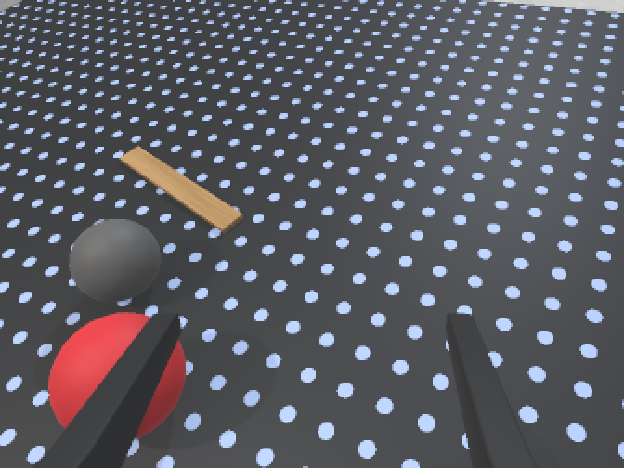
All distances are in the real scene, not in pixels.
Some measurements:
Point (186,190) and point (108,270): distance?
8.3 centimetres

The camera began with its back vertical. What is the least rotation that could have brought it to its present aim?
48°

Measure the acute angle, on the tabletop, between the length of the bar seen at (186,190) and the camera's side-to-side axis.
44°

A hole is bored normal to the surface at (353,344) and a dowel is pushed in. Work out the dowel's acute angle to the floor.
90°

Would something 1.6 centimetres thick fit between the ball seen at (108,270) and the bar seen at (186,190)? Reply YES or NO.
YES

